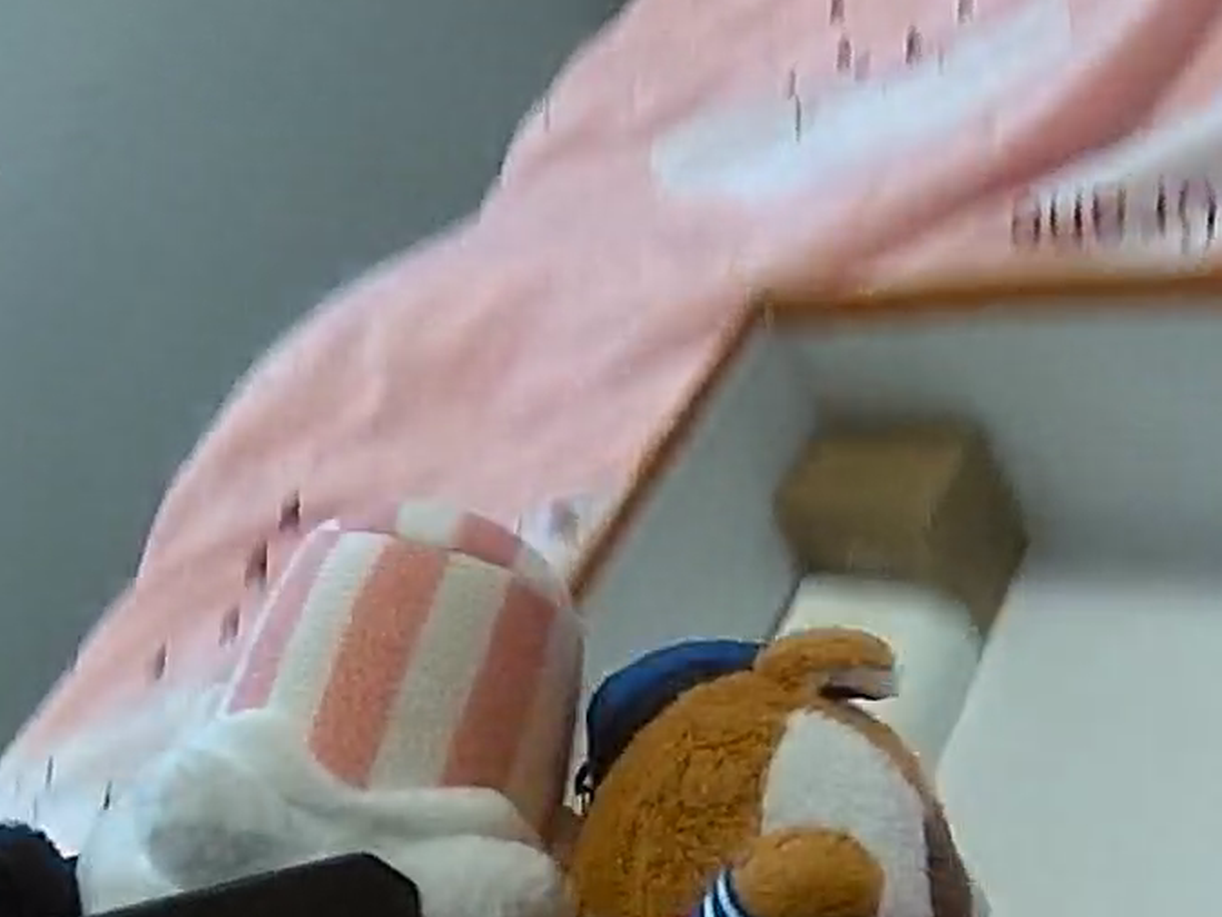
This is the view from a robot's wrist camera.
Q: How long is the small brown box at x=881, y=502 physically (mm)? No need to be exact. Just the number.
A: 82
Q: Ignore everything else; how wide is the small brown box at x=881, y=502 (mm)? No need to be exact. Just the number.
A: 53
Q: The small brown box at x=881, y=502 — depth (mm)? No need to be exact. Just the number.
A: 425
